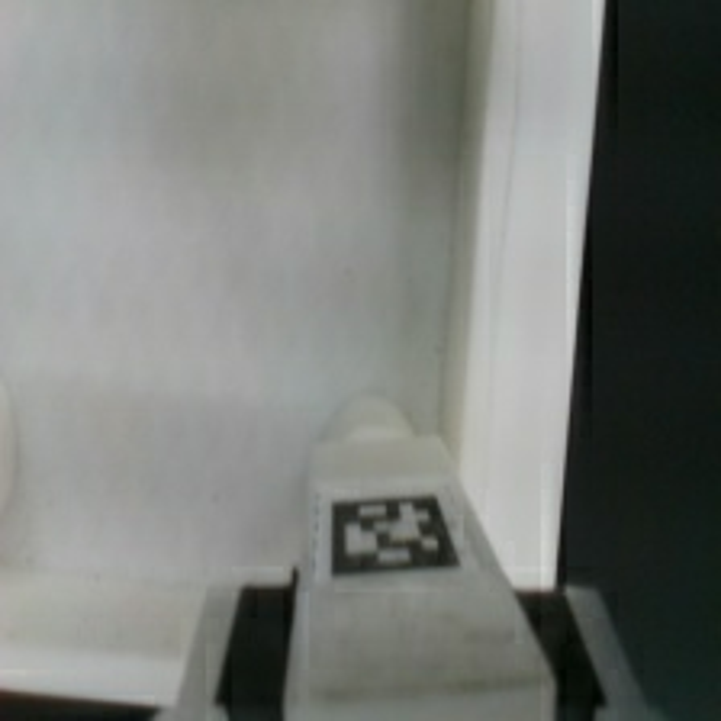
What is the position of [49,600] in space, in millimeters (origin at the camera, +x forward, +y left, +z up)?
(138, 86, -37)

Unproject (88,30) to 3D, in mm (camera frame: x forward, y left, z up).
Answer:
(135, 74, 48)

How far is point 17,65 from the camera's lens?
0.135 metres

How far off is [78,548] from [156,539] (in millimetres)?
22

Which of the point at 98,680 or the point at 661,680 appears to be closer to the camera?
the point at 98,680

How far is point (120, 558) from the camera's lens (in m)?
0.148

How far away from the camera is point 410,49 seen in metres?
0.144

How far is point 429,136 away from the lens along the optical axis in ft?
0.479

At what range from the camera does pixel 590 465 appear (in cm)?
15.9

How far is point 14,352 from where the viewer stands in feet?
0.462

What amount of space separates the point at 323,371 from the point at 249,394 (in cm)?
2.2

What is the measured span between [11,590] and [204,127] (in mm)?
89

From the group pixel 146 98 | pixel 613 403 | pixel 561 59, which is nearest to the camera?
pixel 561 59

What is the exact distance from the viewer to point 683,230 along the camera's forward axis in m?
0.156

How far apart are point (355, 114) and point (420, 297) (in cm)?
3.5

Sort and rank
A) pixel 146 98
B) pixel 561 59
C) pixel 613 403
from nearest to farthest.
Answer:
pixel 561 59, pixel 146 98, pixel 613 403

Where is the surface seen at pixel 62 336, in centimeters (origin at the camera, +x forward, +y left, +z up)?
(14.2, 8.4, 0.3)

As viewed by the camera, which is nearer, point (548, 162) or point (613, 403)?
point (548, 162)

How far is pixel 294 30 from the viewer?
14.0 centimetres

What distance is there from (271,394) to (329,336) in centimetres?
1.9

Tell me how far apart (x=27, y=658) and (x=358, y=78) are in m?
0.120

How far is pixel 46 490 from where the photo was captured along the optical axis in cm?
14.5
